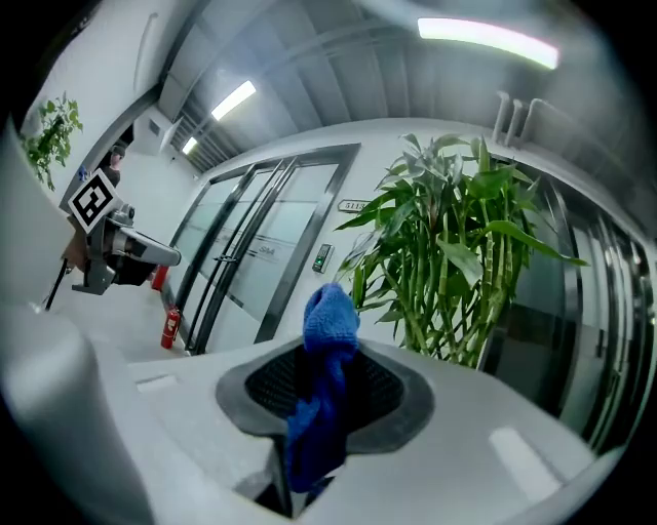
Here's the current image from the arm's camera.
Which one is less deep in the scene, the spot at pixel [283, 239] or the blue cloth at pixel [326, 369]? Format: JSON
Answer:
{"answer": "blue cloth at pixel [326, 369]"}
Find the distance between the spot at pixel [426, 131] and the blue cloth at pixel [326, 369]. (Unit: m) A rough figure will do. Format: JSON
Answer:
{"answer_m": 2.0}
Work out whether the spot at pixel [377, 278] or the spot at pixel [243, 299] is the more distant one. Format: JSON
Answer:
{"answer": "spot at pixel [243, 299]"}
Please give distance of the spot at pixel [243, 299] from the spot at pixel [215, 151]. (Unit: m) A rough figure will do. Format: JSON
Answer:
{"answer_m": 4.2}
